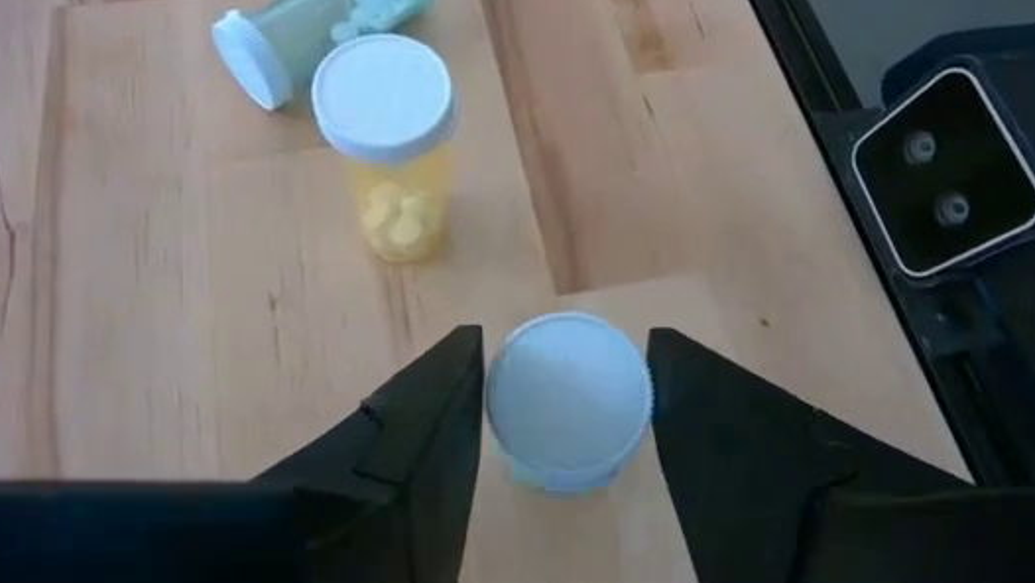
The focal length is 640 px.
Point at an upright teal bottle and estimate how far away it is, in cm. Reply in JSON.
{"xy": [565, 400], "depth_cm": 9.4}
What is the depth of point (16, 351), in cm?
15.4
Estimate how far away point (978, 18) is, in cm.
144.3
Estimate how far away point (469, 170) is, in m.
0.187
